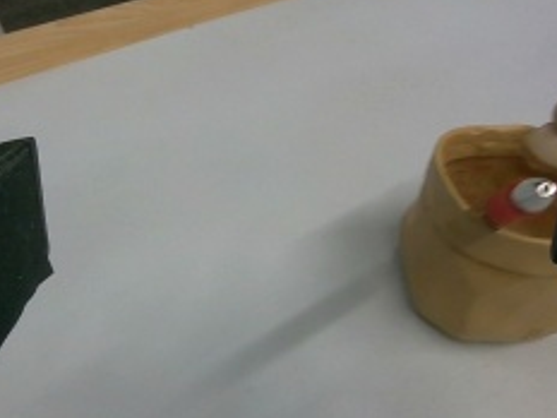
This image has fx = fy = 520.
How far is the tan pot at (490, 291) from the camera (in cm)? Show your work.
True size ~ 9.3 cm
Edge pixels: (455, 130), (505, 340)
Size in pixels = sqrt((505 - 455)**2 + (340 - 130)**2) = 216 px
Depth = focal length * true size / size in pixels = 520 * 9.3 / 216 = 22.4 cm
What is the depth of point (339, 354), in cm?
22.9
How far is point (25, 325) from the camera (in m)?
0.232
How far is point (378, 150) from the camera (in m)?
0.326
